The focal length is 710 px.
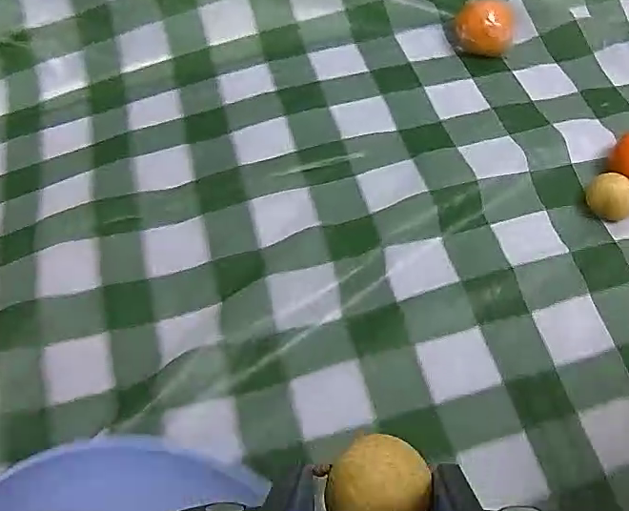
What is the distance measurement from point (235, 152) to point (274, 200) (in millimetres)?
47

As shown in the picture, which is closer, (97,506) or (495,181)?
(97,506)

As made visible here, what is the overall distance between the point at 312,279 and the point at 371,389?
6.6 cm

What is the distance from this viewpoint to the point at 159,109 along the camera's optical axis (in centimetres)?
44.6

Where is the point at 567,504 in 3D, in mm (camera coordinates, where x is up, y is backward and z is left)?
(-104, -272, -106)

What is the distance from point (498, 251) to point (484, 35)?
15.9 centimetres

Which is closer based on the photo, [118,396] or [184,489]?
[184,489]

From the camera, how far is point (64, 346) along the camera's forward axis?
343mm

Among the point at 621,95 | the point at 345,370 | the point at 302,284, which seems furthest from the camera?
the point at 621,95

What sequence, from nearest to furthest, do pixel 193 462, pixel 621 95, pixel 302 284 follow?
pixel 193 462
pixel 302 284
pixel 621 95

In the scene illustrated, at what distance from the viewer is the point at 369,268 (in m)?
0.357

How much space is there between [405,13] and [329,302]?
0.755ft

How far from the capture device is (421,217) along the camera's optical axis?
371 millimetres

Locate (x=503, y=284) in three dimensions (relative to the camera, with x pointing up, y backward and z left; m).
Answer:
(-0.014, -0.345, -0.094)

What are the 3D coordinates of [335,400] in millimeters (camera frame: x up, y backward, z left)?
(-66, -318, -9)

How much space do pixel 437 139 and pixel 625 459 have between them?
20.9 cm

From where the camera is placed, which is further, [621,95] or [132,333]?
[621,95]

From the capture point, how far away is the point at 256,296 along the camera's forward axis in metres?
0.353

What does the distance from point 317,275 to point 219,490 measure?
124mm

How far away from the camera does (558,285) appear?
340 mm

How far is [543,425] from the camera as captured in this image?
0.975 feet

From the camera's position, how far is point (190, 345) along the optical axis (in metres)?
0.340

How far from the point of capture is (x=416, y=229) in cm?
36.7
